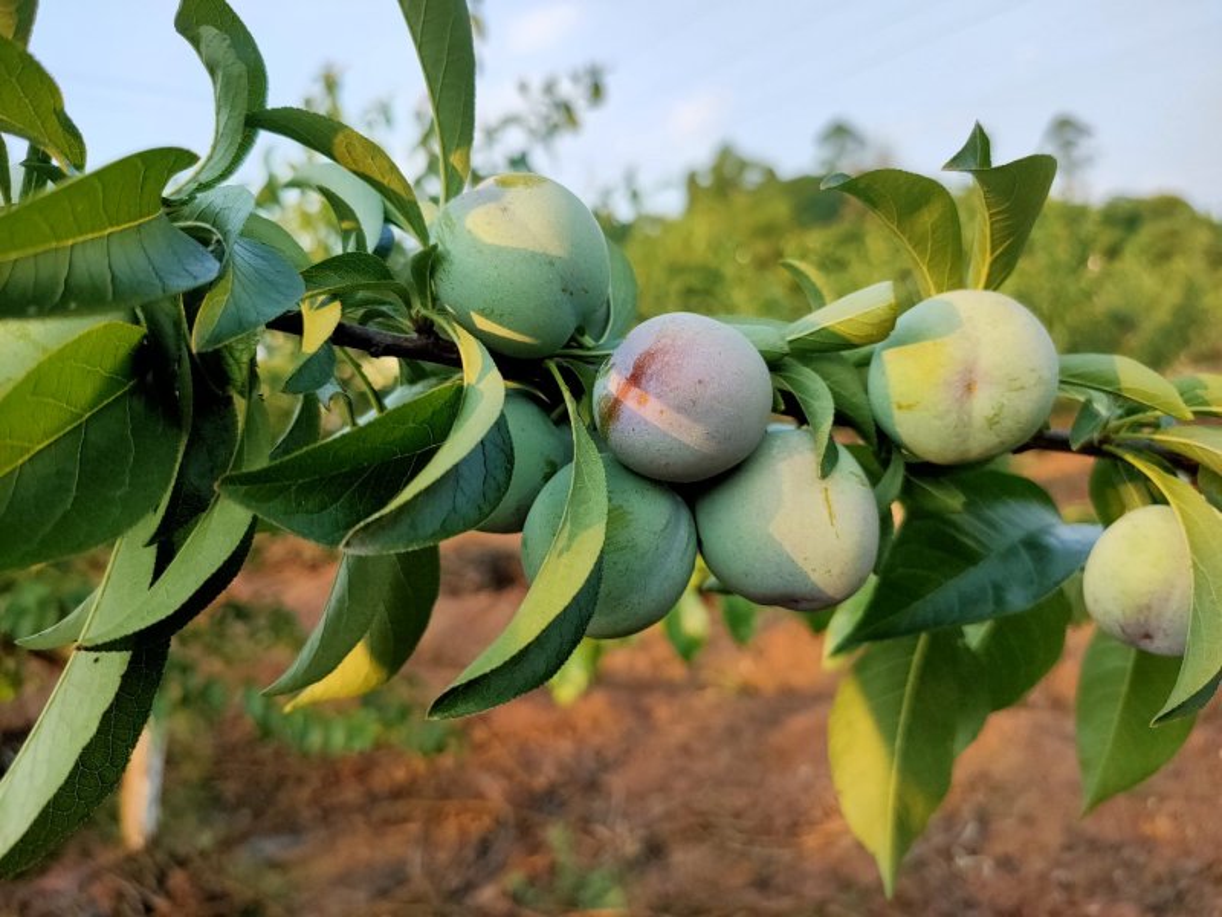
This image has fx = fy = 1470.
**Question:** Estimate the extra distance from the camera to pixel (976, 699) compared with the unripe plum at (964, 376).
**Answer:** 0.133 m

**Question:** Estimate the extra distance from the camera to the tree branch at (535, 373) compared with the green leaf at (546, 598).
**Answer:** 0.079 m

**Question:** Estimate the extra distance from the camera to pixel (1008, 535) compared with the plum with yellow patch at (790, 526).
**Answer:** 0.082 m

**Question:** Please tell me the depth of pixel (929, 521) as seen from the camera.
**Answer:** 0.444 m

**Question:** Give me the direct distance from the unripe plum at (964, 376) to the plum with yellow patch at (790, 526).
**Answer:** 0.064 m

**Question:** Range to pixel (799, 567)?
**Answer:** 0.363 m

